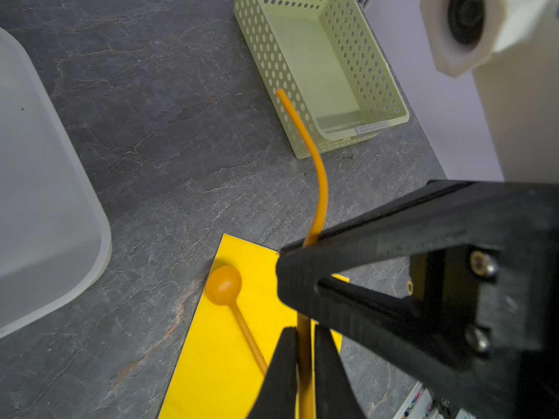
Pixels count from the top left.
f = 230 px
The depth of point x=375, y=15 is 0.61m.
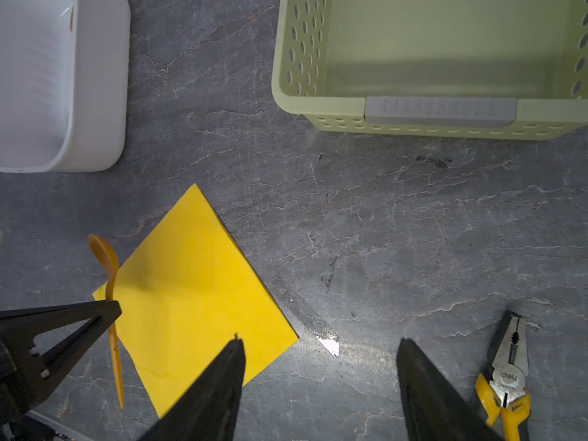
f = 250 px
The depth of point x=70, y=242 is 0.38m.
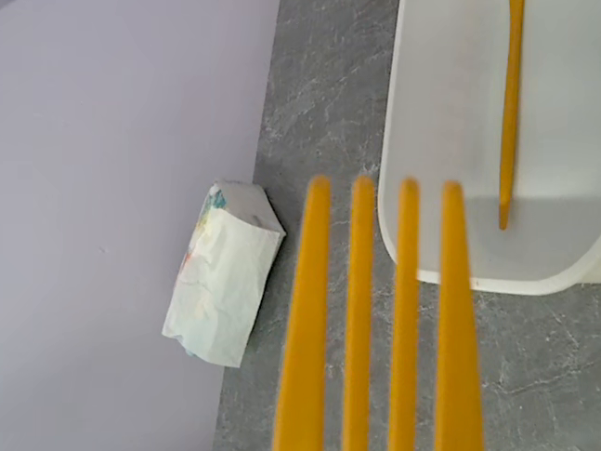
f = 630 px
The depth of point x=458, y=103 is 0.39m.
